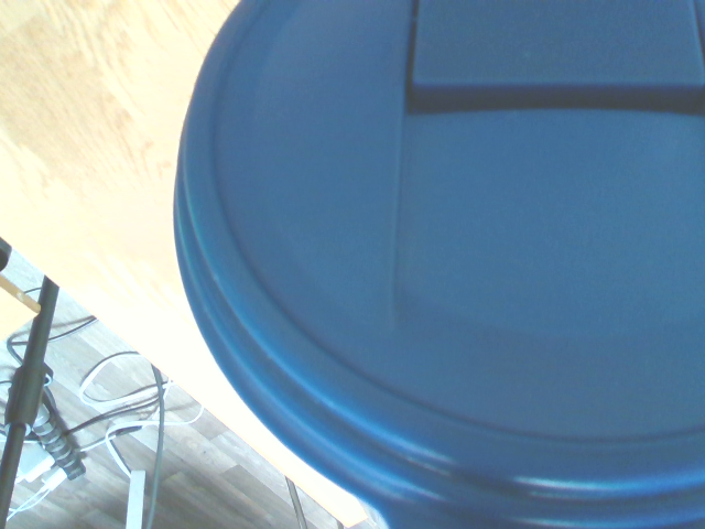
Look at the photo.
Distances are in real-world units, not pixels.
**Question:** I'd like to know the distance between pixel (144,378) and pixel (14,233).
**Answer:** 1202 mm

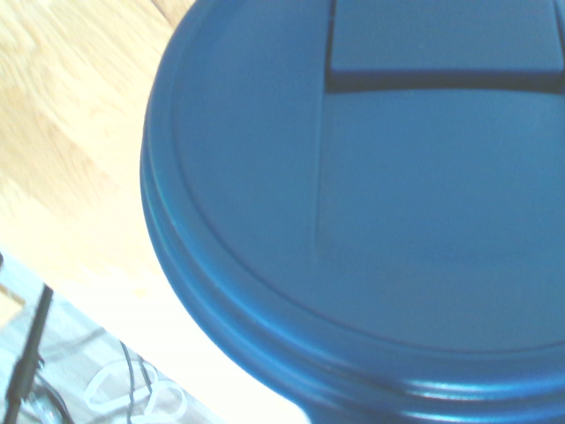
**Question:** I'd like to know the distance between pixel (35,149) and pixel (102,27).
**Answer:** 98 mm

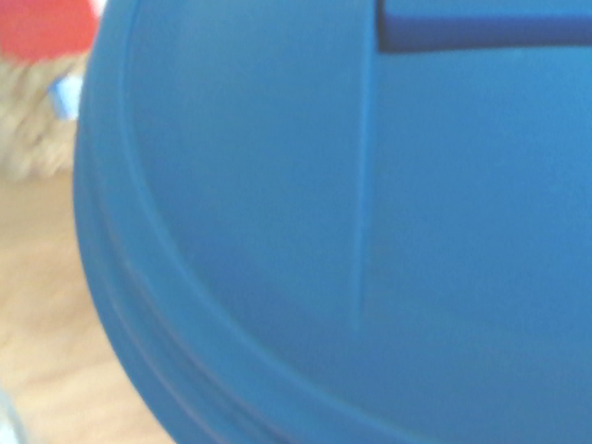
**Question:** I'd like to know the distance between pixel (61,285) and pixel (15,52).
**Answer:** 130 mm

